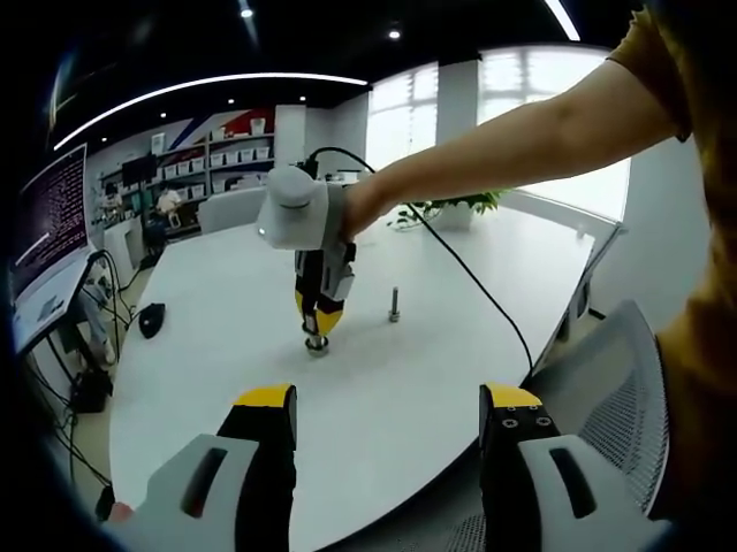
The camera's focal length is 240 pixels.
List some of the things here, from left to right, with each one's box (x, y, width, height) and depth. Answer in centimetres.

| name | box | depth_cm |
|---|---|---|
| white storage bin | [251, 117, 15, 19] | 426.2 |
| green potted plant | [388, 191, 115, 39] | 95.1 |
| metal bolt | [389, 286, 11, 37] | 40.9 |

